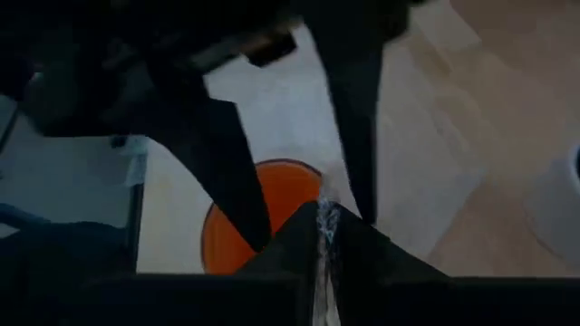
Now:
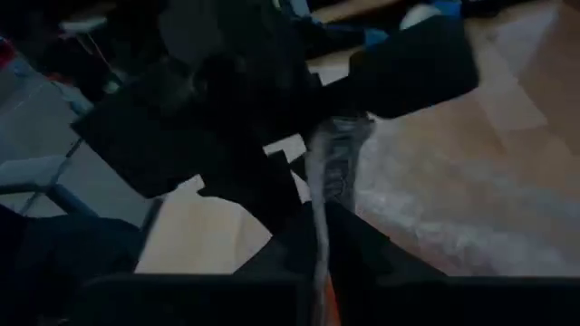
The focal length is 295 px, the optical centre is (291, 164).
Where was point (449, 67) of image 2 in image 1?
moved
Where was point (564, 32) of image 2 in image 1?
out of view
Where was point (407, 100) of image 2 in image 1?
moved
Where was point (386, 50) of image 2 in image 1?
moved
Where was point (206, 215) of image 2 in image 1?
[193, 192]
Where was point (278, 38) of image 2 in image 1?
moved
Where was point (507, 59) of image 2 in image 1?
out of view
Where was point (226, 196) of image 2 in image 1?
moved
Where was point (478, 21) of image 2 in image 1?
out of view
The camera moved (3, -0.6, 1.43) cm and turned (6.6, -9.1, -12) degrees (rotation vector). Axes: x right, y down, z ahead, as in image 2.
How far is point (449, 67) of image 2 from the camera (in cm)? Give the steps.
Match in image 1: it moved, so can't triangulate
Depth ≈ 9.4 cm
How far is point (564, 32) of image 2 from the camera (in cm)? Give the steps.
Match in image 1: out of view, so can't triangulate
Depth ≈ 33.2 cm
